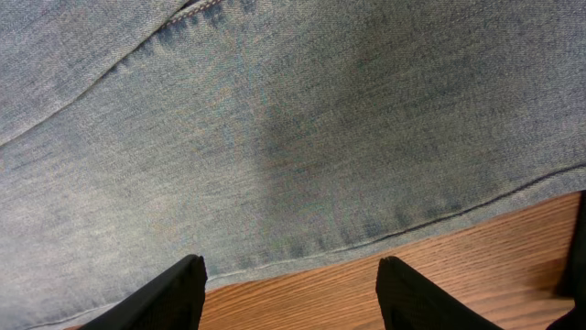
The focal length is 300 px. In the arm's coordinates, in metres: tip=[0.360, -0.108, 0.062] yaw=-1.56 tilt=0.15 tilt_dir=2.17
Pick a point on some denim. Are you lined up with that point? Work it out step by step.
Denim: at (289, 136)
Going straight down, the gripper lands at: (306, 167)
Offset right in the picture ≈ -0.009 m
Offset up in the picture ≈ 0.017 m
Picture right, in the arm's axes = (cos(yaw), sin(yaw)) = (cos(-1.56), sin(-1.56)) = (0.011, -1.000)
Picture up, in the arm's axes = (-sin(yaw), cos(yaw)) = (1.000, 0.011)
Move = offset right * picture right + offset up * picture up = -0.009 * (0.011, -1.000) + 0.017 * (1.000, 0.011) = (0.017, 0.009) m
New position = tip + move = (0.360, -0.108) + (0.017, 0.009) = (0.377, -0.099) m
Distance to move = sqrt(0.017^2 + 0.009^2) = 0.019 m
Lined up (within 0.02 m)? 0.019 < 0.02, so yes
